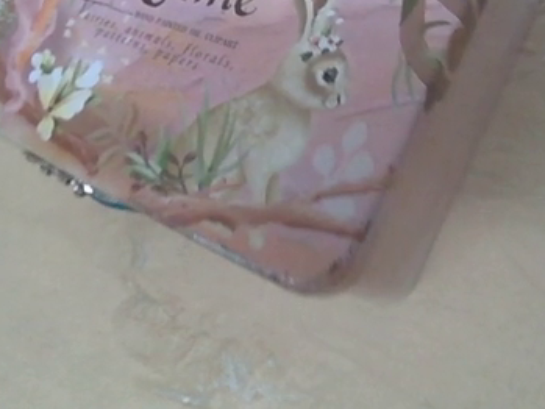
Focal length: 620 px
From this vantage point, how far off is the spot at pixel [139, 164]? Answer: about 19.4 centimetres
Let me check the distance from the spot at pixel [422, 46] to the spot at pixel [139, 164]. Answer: about 9.3 centimetres
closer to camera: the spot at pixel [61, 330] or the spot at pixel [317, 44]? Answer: the spot at pixel [317, 44]
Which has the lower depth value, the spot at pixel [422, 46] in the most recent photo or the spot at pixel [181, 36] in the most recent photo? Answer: the spot at pixel [422, 46] in the most recent photo
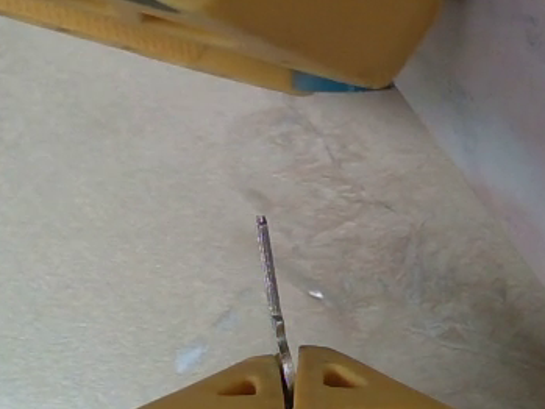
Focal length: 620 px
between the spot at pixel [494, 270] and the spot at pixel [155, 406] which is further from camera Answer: the spot at pixel [494, 270]
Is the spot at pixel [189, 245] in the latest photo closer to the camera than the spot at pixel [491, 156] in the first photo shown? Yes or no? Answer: yes
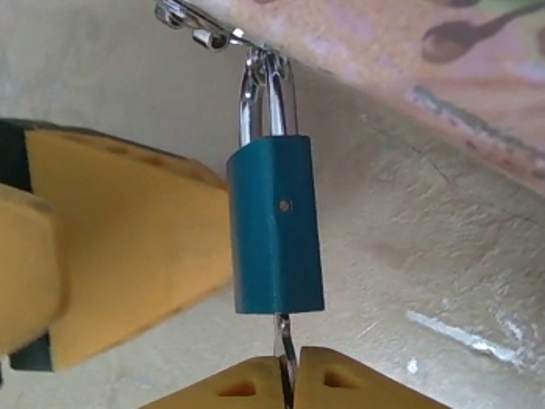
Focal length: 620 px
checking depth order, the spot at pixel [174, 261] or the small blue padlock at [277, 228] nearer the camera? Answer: the small blue padlock at [277, 228]
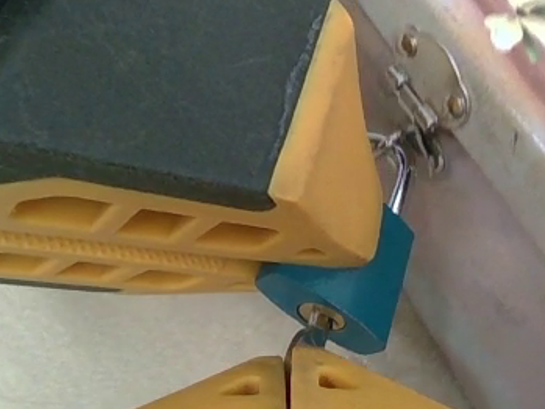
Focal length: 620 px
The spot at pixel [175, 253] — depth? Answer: about 9.3 centimetres
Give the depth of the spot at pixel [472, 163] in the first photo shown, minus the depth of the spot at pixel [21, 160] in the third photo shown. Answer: 8.7 centimetres
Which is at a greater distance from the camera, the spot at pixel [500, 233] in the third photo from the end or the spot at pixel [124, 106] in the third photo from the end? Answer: the spot at pixel [124, 106] in the third photo from the end
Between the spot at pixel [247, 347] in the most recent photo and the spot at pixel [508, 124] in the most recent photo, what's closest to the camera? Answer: the spot at pixel [508, 124] in the most recent photo
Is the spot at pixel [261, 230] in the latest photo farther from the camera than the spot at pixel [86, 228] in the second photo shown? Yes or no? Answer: no
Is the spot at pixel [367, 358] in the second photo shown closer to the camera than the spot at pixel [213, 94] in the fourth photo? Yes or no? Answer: no
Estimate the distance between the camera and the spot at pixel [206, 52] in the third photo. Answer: about 19.3 centimetres
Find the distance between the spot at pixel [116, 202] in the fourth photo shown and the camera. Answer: about 6.9 centimetres
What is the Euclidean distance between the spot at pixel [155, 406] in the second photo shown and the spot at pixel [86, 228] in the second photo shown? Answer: about 10.3 centimetres
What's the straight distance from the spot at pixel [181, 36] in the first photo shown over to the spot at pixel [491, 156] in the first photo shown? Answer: about 12.3 centimetres
